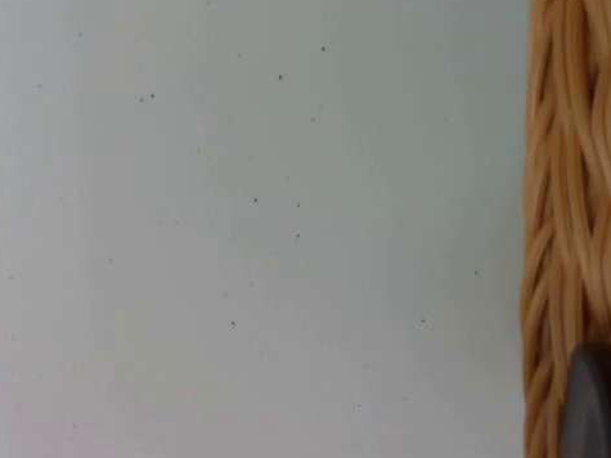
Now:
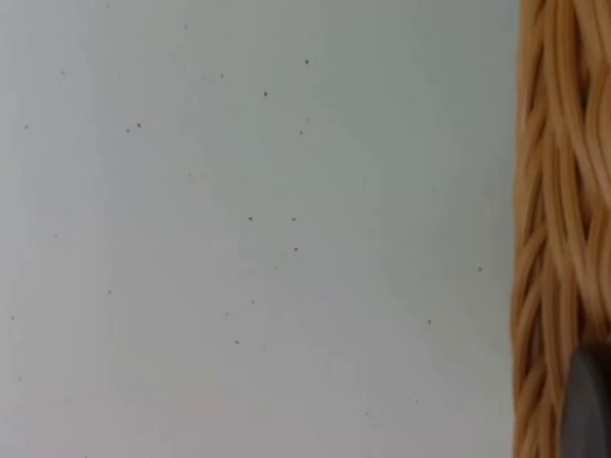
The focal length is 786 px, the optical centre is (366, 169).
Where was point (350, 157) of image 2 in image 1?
[363, 144]
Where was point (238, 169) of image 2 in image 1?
[252, 145]
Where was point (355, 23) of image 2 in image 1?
[379, 11]
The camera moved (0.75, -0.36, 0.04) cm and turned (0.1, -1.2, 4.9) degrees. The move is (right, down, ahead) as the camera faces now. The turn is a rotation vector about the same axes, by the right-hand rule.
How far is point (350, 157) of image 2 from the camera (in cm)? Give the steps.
Match in image 1: (363, 144)
Lens distortion: small
Without the rotation = (363, 144) rotated by (-0.1, 1.2, -4.9) degrees = (377, 145)
Shift in x = 377 - 350 = 27 px
Pixels from centre = 377 - 366 = 11 px
Depth = (focal length · move right - pixels from centre · move ahead) / shift = (786 · 0.75 - 11 · 0.04) / 27 = (589.5 - 0.44) / 27 = 589.06 / 27 = 21.8 cm
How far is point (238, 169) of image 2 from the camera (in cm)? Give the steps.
Match in image 1: (252, 145)
Lens distortion: small
Without the rotation = (252, 145) rotated by (-0.1, 1.2, -4.9) degrees = (267, 156)
Shift in x = 267 - 238 = 29 px
Pixels from centre = 267 - 366 = -99 px
Depth = (focal length · move right - pixels from centre · move ahead) / shift = (786 · 0.75 - (-99) · 0.04) / 29 = (589.5 - (-3.96)) / 29 = 593.46 / 29 = 20.5 cm
